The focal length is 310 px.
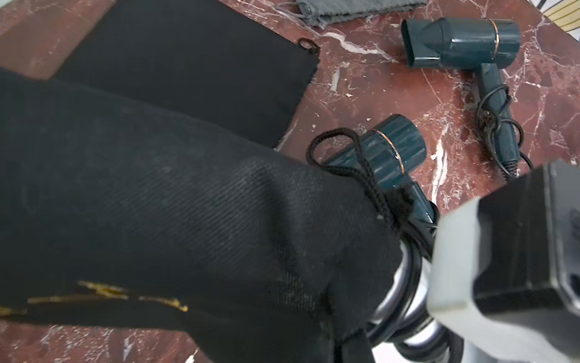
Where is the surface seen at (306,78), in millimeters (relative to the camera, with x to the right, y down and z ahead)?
(22, -123, 389)

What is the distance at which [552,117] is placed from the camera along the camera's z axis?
0.427 metres

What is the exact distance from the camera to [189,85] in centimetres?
38.3

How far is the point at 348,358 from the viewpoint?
76mm

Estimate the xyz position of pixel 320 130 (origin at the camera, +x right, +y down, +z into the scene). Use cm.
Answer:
(4.1, -6.1, 39.4)

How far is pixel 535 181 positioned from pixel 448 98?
412 mm

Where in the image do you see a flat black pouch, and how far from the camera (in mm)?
[189, 51], 389 mm

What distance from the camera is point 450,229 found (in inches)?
3.57

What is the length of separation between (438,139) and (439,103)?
0.173 ft

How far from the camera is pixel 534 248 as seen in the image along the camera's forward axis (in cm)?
5.8

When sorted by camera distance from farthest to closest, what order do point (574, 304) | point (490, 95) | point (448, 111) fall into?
point (448, 111) → point (490, 95) → point (574, 304)

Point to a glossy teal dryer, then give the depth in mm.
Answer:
(391, 153), 327 mm

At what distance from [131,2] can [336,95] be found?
272mm

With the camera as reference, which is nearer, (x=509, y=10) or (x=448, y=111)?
(x=448, y=111)

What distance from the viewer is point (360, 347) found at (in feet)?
0.258

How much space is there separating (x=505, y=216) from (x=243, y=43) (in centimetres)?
38.4

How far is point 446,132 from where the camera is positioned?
408 millimetres

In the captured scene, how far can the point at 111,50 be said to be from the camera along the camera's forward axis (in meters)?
0.383

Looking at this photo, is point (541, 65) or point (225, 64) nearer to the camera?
point (225, 64)

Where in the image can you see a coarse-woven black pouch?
(108, 192)
